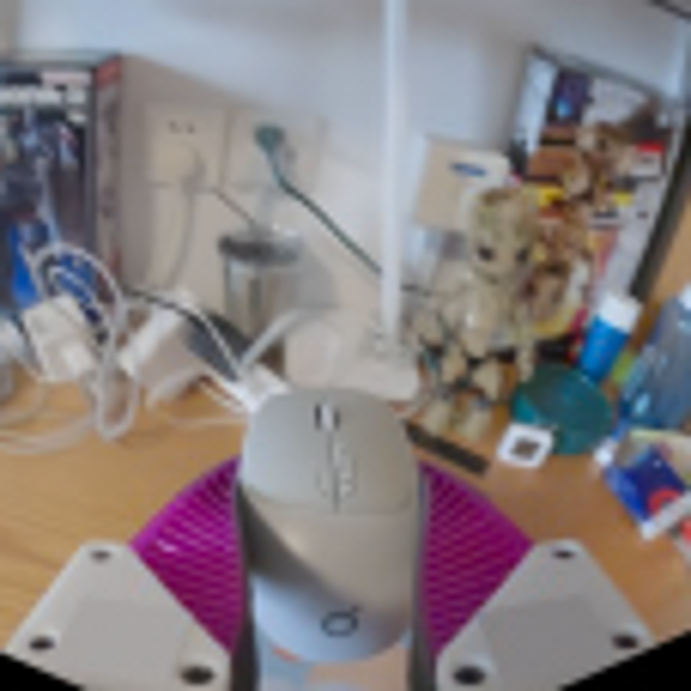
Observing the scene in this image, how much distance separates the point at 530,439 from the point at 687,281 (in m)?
0.362

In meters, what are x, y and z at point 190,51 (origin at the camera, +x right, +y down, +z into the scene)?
(-0.182, -0.339, 0.534)

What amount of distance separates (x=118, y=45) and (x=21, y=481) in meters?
0.512

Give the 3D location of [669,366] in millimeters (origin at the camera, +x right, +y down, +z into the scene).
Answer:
(448, 47, 637)

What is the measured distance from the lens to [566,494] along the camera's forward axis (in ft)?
1.924

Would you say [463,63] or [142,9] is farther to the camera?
[463,63]

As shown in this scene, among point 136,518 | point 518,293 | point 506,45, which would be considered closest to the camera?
point 136,518

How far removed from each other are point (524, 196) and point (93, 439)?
1.829ft

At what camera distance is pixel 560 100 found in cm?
52.6

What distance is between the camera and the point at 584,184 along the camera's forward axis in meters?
0.597

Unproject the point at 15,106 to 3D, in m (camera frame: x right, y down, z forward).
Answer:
(-0.366, -0.250, 0.457)

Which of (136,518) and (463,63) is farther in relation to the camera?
(463,63)

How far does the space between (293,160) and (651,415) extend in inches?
24.35

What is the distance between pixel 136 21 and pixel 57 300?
35.7cm

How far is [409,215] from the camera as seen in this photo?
657 mm

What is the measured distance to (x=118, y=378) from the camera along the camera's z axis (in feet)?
1.957

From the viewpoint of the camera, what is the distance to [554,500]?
1.893ft

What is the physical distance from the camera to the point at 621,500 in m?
0.571

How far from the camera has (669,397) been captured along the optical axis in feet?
2.144

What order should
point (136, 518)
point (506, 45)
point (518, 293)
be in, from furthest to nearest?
point (518, 293)
point (506, 45)
point (136, 518)

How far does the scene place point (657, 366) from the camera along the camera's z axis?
0.651m

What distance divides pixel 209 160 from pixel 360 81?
212 millimetres
